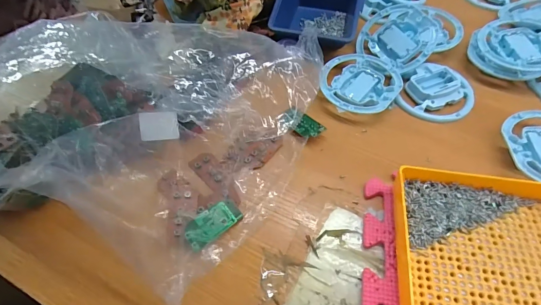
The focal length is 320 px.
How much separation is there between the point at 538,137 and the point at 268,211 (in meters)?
0.322

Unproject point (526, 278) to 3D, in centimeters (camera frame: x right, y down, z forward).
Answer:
(22.1, 10.9, 27.5)

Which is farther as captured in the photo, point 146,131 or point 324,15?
point 324,15

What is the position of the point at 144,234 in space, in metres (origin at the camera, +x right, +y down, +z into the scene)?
(-0.122, 0.079, 0.309)

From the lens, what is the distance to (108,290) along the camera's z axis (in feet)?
0.983

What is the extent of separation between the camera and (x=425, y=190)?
1.039 ft

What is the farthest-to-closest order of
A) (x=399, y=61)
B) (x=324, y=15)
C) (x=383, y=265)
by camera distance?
(x=324, y=15) > (x=399, y=61) > (x=383, y=265)

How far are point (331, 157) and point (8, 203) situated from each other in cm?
34.1

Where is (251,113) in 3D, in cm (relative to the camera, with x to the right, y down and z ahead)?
(-1.5, -3.2, 25.7)

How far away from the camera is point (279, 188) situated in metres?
0.354

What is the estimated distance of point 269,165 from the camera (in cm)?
36.9

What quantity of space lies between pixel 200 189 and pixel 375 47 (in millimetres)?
321

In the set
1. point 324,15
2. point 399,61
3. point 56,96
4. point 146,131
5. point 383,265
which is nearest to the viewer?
point 383,265

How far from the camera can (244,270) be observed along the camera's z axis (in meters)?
0.308

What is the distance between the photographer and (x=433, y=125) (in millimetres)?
403

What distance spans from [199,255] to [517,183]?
0.322 meters

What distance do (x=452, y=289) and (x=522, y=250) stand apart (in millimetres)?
79

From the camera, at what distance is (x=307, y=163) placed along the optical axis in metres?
0.371

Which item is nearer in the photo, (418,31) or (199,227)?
(199,227)

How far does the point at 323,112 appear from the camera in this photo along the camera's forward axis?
41.3 centimetres

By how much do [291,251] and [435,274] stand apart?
0.129 m

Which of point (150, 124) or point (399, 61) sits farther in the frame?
point (399, 61)

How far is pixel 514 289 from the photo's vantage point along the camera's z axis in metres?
0.271
